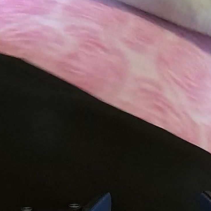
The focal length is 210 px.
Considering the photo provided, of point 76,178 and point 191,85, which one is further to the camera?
point 191,85

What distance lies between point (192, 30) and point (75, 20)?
0.229 meters

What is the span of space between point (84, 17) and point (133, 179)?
11.62 inches

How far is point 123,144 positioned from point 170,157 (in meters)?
0.055

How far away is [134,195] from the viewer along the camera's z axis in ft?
0.654

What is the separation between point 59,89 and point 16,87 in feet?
0.183

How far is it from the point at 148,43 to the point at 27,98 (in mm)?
221

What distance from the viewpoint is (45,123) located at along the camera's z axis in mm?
230

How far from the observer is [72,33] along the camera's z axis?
340 millimetres

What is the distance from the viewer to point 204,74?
34.0cm

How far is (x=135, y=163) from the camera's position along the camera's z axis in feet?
0.718

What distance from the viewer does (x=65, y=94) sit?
0.254 meters

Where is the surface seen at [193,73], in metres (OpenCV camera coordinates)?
(0.143, -0.057, 0.335)

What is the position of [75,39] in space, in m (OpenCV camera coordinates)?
(-0.051, -0.107, 0.333)

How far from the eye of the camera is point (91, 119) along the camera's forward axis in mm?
240

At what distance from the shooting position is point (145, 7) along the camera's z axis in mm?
368

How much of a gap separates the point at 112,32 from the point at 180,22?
12.6cm

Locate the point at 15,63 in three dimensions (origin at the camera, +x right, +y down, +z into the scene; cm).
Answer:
(-12.6, -6.2, 27.5)

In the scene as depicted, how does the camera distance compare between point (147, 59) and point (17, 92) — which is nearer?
point (17, 92)

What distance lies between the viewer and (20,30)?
0.331 m

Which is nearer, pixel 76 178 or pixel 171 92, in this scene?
pixel 76 178
